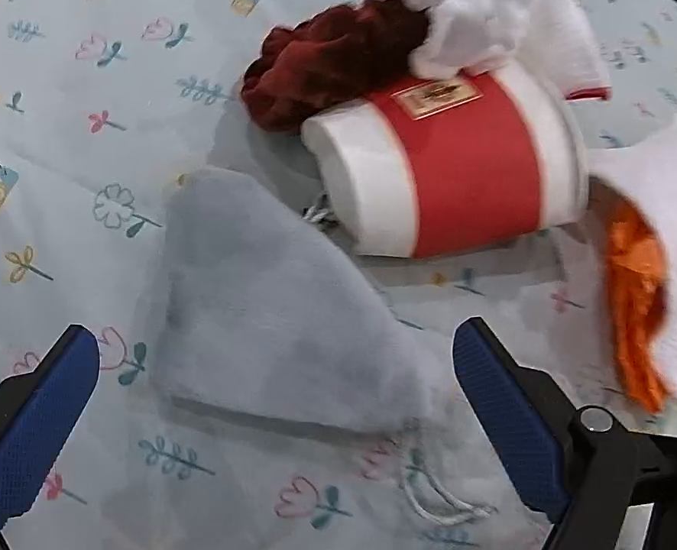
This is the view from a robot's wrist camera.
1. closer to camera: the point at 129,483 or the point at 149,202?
point at 129,483
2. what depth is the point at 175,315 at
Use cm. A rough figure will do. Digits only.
14
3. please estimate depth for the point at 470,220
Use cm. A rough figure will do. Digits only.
15
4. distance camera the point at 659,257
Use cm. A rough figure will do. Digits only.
15
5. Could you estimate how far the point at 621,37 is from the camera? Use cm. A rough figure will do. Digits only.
23
